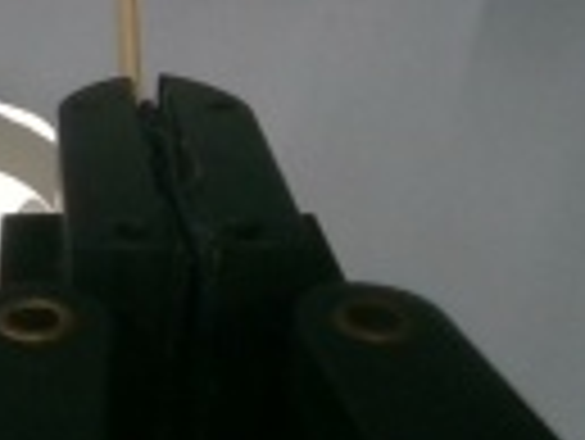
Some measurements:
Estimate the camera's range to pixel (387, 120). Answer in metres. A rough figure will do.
~0.21 metres
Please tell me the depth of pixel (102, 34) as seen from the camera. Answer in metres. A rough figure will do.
~0.20 metres
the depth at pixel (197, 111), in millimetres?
~101 millimetres
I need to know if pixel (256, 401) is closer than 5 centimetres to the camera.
no
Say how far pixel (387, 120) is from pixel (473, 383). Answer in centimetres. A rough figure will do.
~14 centimetres
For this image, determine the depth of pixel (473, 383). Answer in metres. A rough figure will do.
~0.07 metres
